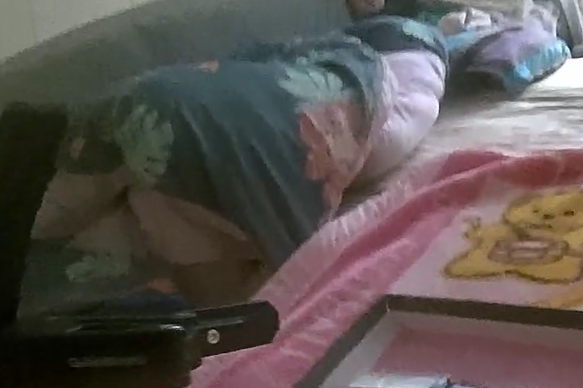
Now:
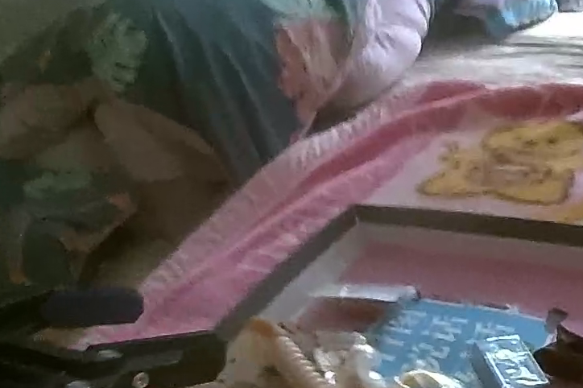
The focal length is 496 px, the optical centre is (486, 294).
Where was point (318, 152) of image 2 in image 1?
[347, 232]
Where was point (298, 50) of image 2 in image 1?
[321, 134]
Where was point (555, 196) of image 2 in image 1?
[572, 273]
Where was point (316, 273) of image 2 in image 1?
[354, 361]
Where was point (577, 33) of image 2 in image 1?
out of view
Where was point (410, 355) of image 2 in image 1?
out of view
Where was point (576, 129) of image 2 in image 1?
out of view
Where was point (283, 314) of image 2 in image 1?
out of view
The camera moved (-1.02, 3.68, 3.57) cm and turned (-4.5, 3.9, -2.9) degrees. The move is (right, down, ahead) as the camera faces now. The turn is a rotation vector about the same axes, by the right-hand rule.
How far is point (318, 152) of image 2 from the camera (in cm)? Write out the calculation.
In image 1: (347, 232)
Lens distortion: too large to triangulate
Estimated depth: about 57.3 cm
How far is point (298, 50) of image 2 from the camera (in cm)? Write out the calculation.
In image 1: (321, 134)
Lens distortion: too large to triangulate
Estimated depth: about 53.0 cm
